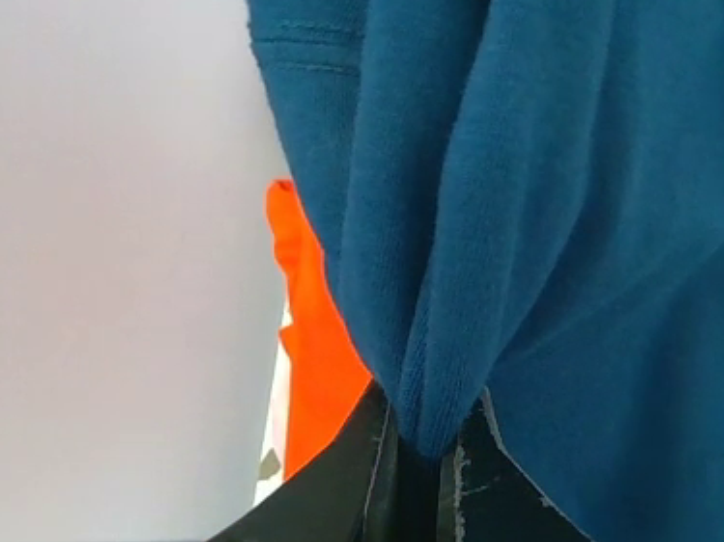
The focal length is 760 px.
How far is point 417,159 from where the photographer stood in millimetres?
108

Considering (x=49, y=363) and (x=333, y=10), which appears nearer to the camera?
(x=333, y=10)

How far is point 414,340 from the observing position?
105 mm

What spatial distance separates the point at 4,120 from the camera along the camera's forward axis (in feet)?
1.021

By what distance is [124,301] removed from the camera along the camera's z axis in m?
0.360

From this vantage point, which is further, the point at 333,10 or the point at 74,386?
the point at 74,386

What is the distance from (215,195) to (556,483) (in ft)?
0.940

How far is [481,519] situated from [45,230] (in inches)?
11.40

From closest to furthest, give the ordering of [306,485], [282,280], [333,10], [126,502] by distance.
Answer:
[306,485], [333,10], [126,502], [282,280]

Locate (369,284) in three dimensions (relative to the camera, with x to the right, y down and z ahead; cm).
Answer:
(0.1, 0.2, 10.9)

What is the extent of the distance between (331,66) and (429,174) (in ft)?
0.109

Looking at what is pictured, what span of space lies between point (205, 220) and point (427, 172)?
0.974 ft

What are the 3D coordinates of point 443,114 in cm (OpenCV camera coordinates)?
(1.2, -2.3, 10.8)

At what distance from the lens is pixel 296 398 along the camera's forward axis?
12.61 inches

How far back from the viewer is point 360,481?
0.093 meters

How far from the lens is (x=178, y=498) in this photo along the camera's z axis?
392 millimetres

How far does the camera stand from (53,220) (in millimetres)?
330
